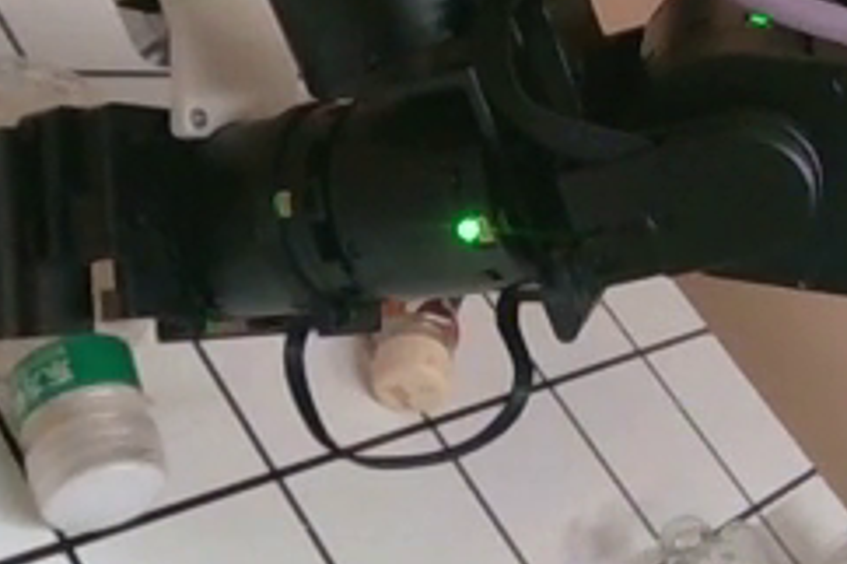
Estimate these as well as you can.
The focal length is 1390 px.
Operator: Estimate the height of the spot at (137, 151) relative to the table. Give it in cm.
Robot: 11.8
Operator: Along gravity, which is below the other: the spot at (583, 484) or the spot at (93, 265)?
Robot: spot at (583, 484)
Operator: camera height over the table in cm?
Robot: 33.9
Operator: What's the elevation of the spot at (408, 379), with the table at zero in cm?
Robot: 1.7
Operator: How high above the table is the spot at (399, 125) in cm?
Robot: 18.7
